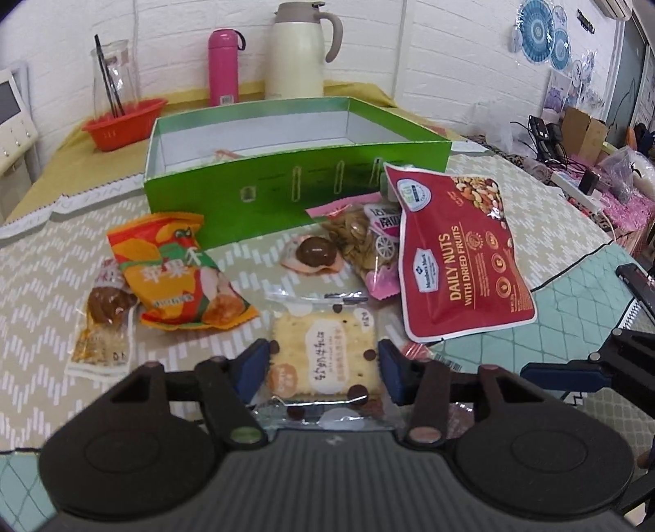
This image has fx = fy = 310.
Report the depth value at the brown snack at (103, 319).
About 14.8 centimeters

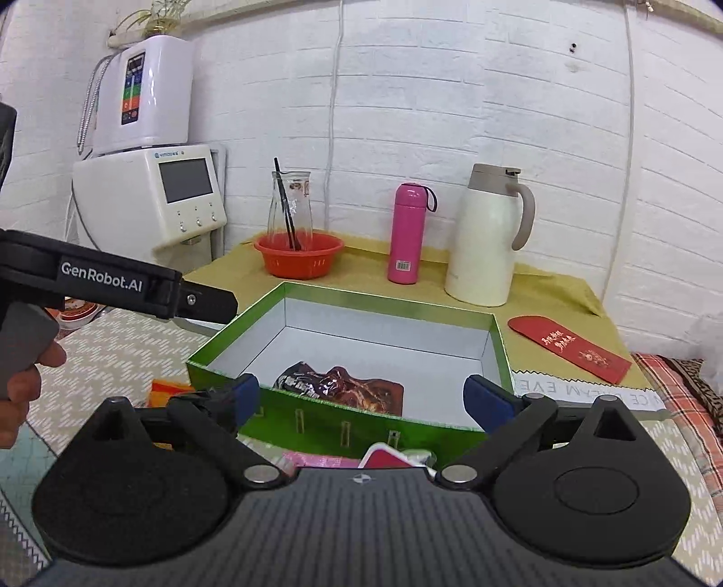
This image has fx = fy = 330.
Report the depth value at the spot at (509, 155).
About 60.1 centimeters

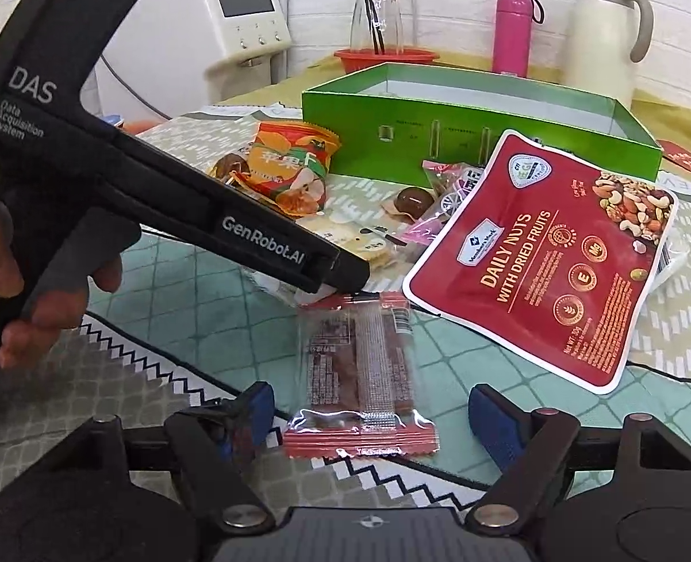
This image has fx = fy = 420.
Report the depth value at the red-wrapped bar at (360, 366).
About 16.3 centimeters

